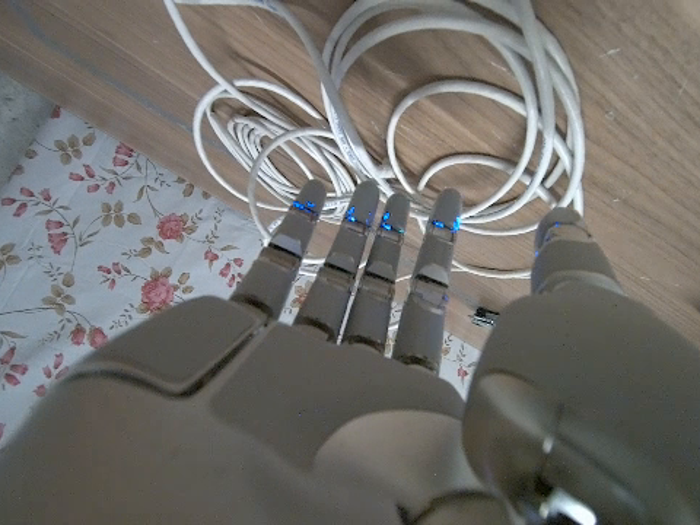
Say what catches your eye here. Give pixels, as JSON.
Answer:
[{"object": "cable", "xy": [490, 131]}]

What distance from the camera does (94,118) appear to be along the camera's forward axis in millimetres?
594

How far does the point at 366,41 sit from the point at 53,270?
70.8 centimetres

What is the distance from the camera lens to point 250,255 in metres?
0.690

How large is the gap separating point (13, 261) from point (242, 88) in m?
0.601

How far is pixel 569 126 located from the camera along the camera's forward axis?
158 mm

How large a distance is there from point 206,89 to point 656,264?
0.400 metres

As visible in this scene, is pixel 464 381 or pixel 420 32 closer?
pixel 420 32

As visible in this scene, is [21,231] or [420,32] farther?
[21,231]

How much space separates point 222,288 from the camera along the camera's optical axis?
2.199 ft

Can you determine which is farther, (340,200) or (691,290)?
(340,200)

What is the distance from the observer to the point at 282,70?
24.3cm

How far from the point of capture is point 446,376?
28.63 inches

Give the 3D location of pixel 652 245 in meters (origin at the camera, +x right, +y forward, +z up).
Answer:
(0.207, 0.204, 0.010)

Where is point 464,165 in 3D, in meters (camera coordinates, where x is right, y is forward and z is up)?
(0.083, 0.230, 0.064)

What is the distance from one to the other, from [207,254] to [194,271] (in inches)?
1.56

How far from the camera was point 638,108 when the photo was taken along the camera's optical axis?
14.1 cm

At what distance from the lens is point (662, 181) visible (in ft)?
0.536
